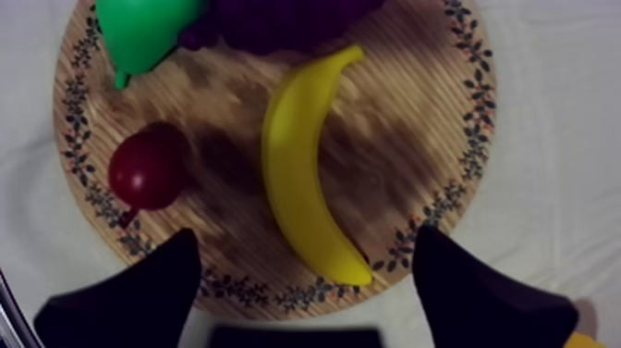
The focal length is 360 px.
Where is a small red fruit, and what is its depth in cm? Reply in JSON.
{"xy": [148, 171], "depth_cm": 17.8}
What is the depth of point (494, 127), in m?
0.229
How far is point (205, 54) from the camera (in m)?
0.211
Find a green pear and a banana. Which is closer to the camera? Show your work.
Green pear: at (143, 33), depth: about 16.3 cm
Banana: at (300, 176), depth: about 19.5 cm
Compare the depths: 16.3 < 19.5
Answer: green pear
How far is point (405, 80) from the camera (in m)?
0.224
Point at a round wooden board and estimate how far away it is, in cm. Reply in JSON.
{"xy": [397, 139], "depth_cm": 23.0}
